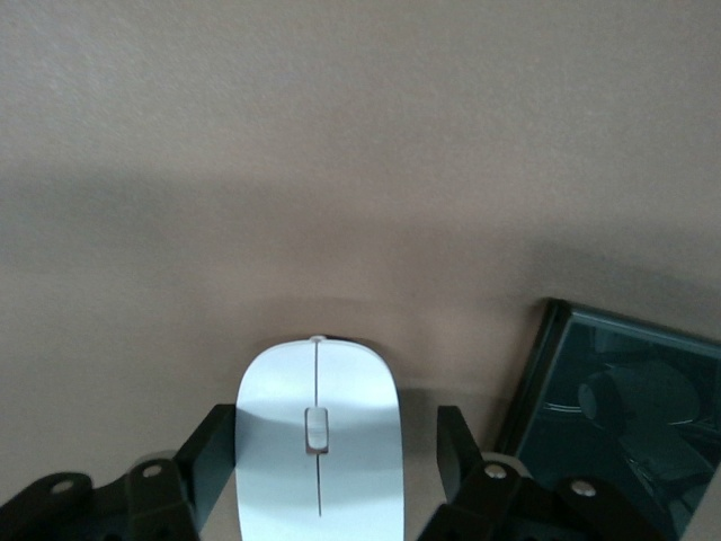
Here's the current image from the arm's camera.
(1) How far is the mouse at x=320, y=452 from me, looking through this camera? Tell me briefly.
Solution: The mouse at x=320, y=452 sits about 14.1 centimeters away.
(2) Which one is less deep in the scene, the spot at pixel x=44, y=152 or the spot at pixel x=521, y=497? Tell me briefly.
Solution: Closer: the spot at pixel x=521, y=497
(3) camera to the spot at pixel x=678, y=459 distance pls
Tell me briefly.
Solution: I'd estimate 15.3 centimeters.
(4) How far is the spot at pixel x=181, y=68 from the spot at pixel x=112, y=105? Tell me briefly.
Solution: Roughly 2.6 centimeters.
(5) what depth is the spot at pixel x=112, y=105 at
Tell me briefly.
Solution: The camera is 13.7 centimeters from the spot at pixel x=112, y=105.
